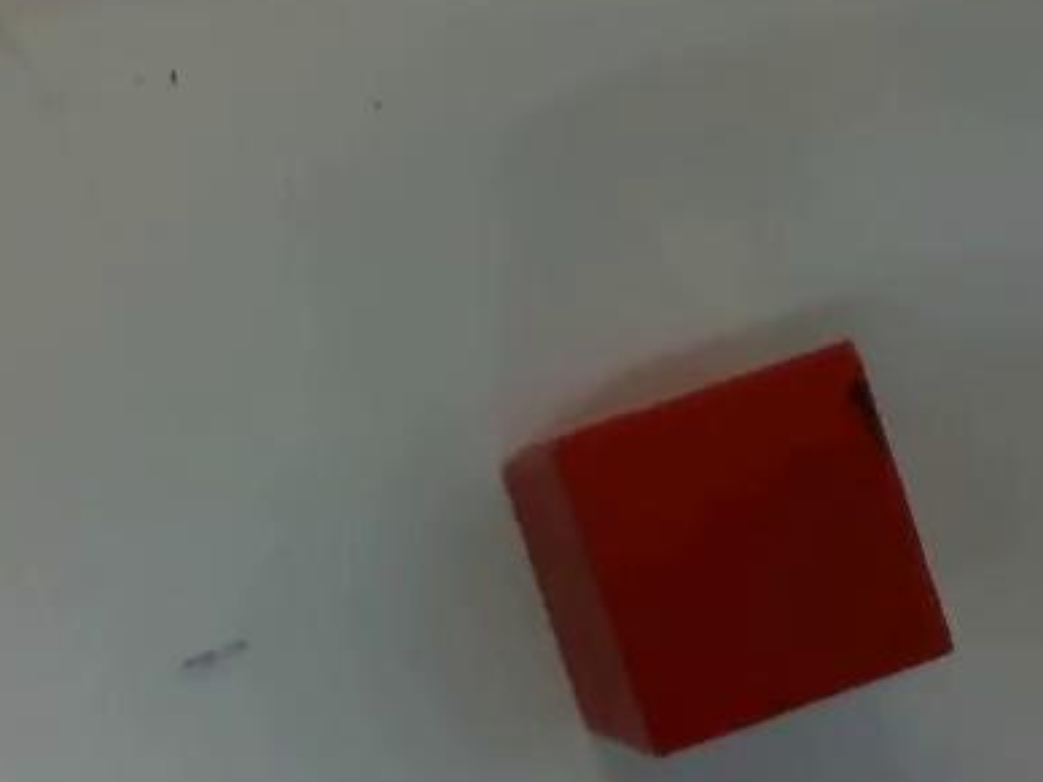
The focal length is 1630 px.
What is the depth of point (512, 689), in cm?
28.2
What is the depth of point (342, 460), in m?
0.276
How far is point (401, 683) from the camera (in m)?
0.278
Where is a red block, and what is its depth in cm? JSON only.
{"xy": [721, 536], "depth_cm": 23.8}
